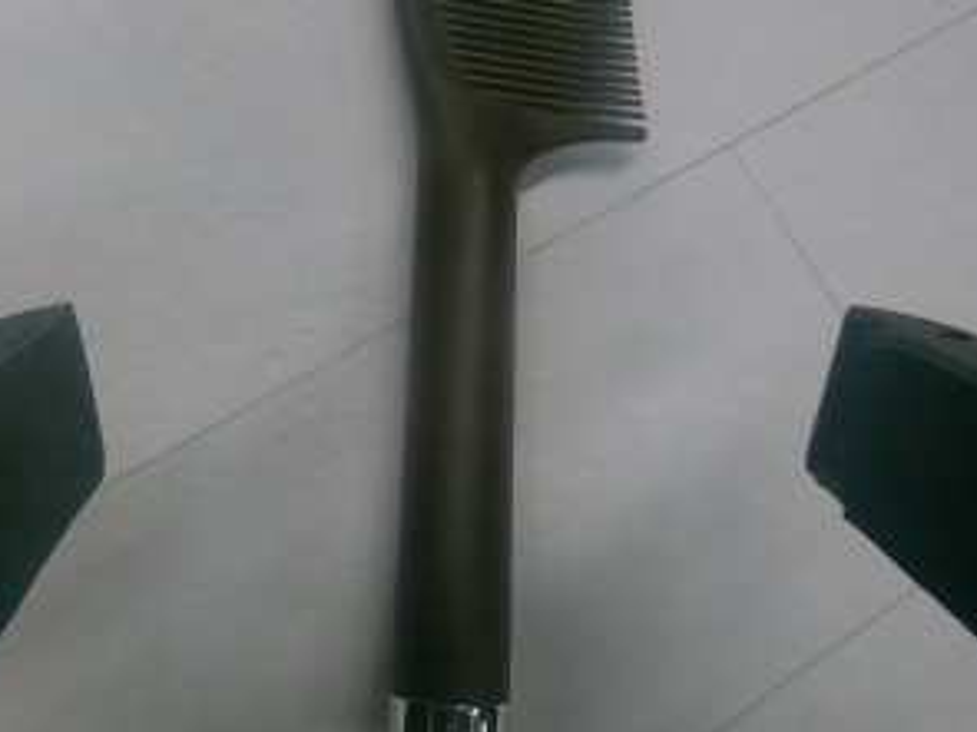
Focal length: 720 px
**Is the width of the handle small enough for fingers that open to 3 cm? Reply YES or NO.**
YES

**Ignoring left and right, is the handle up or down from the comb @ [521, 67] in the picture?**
down

